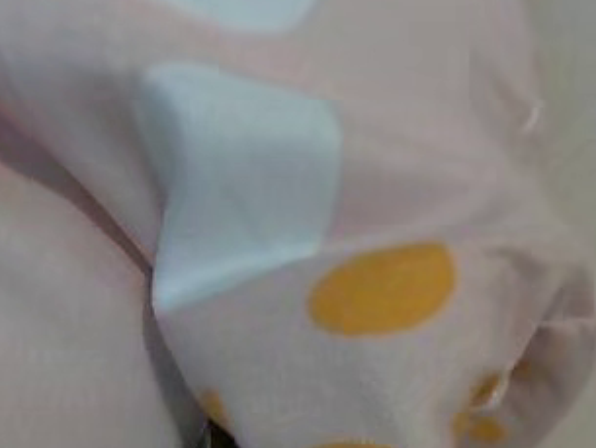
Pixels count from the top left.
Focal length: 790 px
The z-distance from the camera to point x=358, y=447 is 0.072 metres.
Seen from the camera, point x=169, y=288 lies at a depth of 0.098 metres.
Going straight from point x=358, y=447 to point x=169, y=288 covers 0.036 metres.
The range from the camera to point x=380, y=24 is 0.128 metres.
